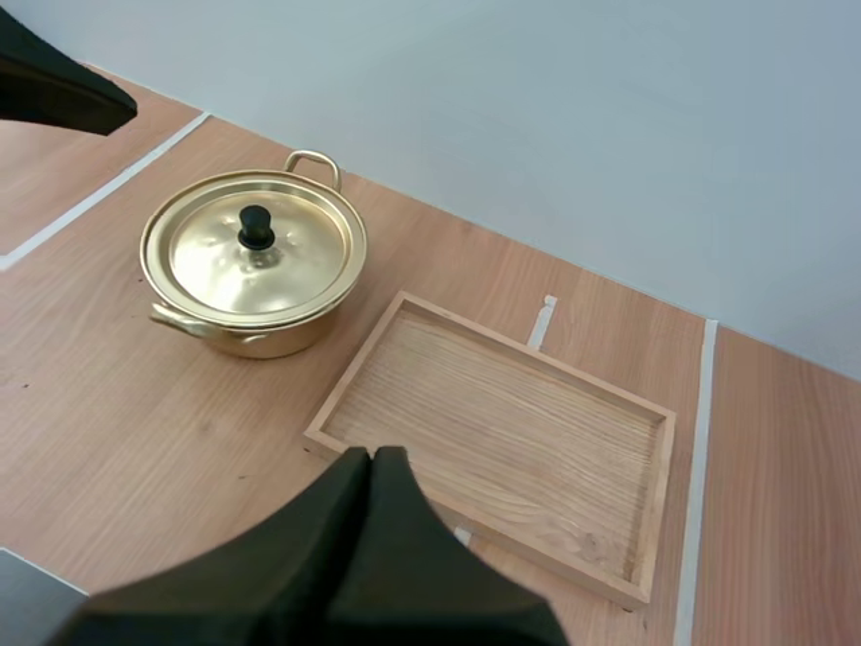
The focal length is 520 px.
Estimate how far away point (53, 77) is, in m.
0.174
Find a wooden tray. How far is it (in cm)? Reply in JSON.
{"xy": [545, 458], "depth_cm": 40.9}
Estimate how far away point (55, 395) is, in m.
0.383
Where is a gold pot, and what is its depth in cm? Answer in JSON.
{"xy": [252, 255], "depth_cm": 39.4}
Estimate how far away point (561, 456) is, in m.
0.412
